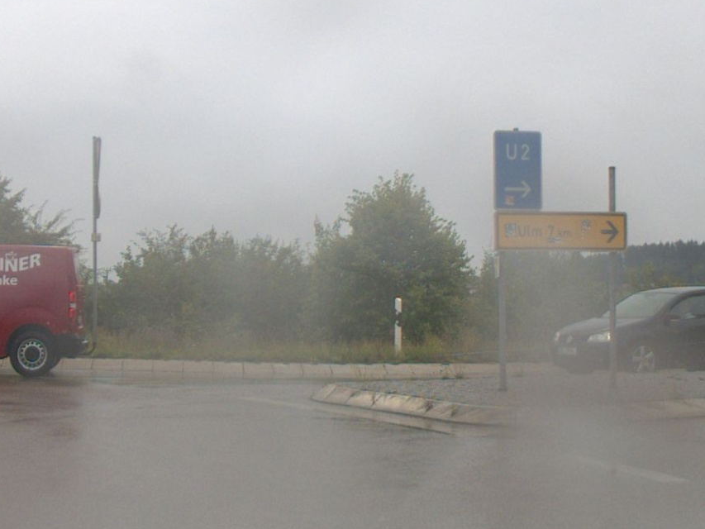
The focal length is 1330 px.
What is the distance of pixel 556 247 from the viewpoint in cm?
1617

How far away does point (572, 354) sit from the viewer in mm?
22798

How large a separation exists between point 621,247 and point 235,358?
8576 millimetres

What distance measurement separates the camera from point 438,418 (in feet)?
47.4

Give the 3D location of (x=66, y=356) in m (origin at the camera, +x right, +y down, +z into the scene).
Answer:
(-4.27, 1.31, 19.72)

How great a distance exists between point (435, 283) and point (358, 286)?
81.4 inches

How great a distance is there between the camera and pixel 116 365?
22181 mm

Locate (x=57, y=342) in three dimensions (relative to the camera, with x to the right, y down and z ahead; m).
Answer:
(-4.40, 1.11, 19.68)

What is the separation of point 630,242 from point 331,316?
16.2 metres

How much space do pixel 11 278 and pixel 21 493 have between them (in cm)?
1116

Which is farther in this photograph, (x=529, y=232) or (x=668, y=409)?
(x=529, y=232)

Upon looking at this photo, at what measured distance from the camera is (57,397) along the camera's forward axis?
19.6 metres

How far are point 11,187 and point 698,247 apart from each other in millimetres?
19322

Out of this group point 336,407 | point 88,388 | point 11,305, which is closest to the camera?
point 336,407

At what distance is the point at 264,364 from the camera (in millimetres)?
22521

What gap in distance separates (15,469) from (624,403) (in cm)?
695

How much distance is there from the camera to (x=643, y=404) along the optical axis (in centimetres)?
1470

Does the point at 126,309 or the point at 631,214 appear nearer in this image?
the point at 631,214

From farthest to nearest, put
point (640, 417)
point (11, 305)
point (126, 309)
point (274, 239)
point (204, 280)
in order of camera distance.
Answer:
point (274, 239), point (204, 280), point (126, 309), point (11, 305), point (640, 417)

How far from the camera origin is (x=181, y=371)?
873 inches

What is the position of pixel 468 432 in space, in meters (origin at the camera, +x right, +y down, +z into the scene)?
(1.18, 1.65, 13.84)

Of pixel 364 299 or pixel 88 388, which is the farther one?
pixel 364 299

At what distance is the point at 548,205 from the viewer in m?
16.3
